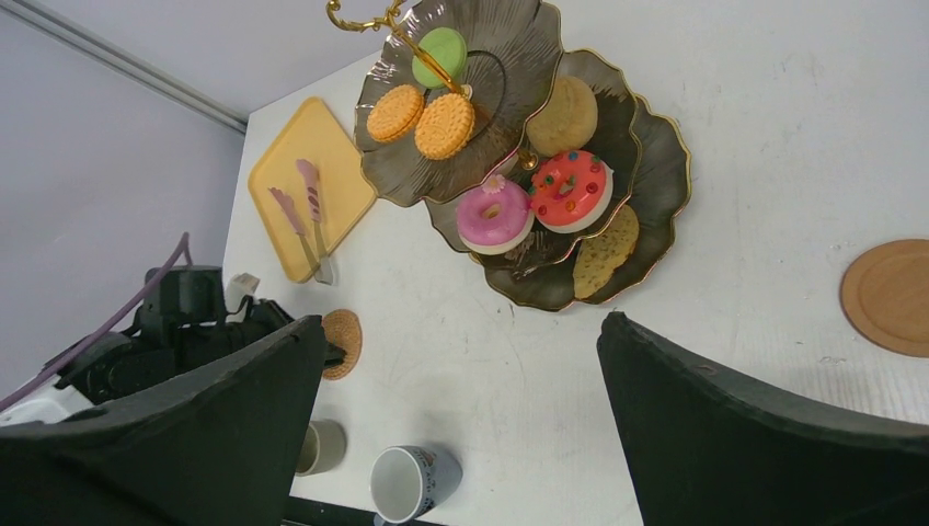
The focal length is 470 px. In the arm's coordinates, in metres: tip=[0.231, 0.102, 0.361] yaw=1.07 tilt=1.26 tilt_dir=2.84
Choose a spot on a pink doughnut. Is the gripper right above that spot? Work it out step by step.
Pink doughnut: pixel (494, 216)
Where the gripper would land: (669, 388)
Offset right in the picture ~ -0.096 m
Offset up in the picture ~ 0.139 m
Picture right, in the arm's axes = (cos(yaw), sin(yaw)) = (cos(1.07), sin(1.07)) = (0.480, 0.877)
Picture up, in the arm's axes = (-sin(yaw), cos(yaw)) = (-0.877, 0.480)
Move = offset right * picture right + offset up * picture up = -0.096 * (0.480, 0.877) + 0.139 * (-0.877, 0.480) = (-0.168, -0.017) m
New position = tip + move = (0.231, 0.102) + (-0.168, -0.017) = (0.063, 0.085) m
Length of the move = sqrt((-0.168)**2 + (-0.017)**2) = 0.169 m
Lined up (within 0.02 m)? 0.169 >= 0.02, so no
